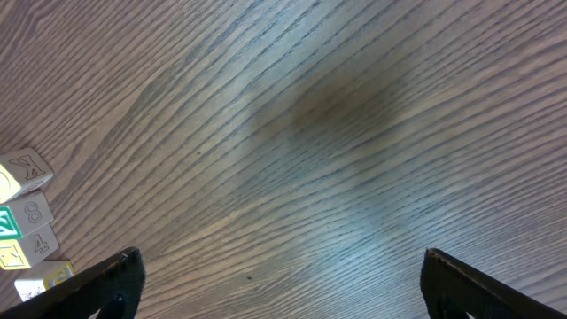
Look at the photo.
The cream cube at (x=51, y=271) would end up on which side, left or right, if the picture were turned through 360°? Left
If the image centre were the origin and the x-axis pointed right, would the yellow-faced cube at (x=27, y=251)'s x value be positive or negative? Negative
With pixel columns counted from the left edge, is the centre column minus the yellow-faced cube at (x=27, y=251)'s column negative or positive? Positive
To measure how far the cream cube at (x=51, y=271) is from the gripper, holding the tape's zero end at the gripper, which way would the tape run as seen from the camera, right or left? Left
